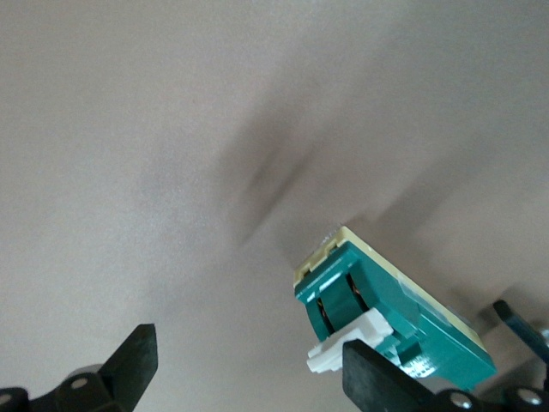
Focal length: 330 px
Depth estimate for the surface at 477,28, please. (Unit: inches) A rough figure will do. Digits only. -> 6
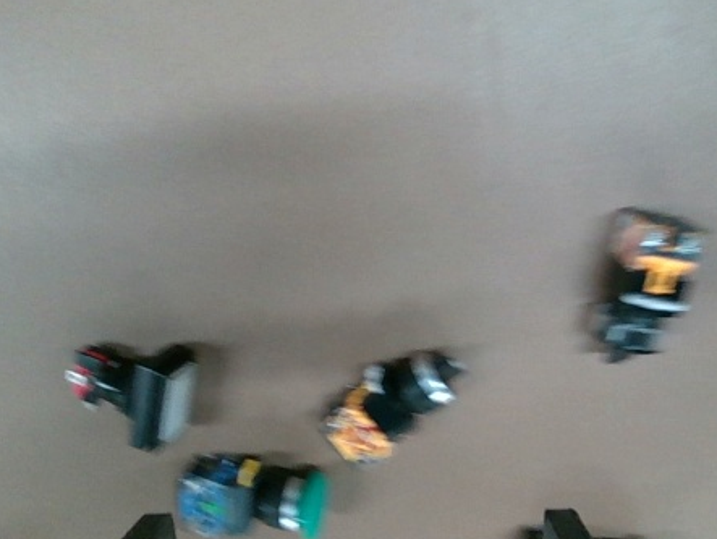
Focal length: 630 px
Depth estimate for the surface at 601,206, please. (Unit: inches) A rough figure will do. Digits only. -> 12
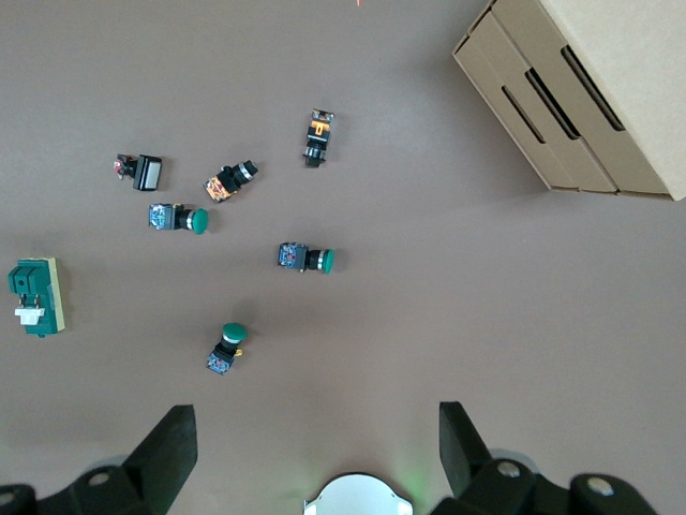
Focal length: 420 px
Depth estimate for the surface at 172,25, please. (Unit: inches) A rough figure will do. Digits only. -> 23
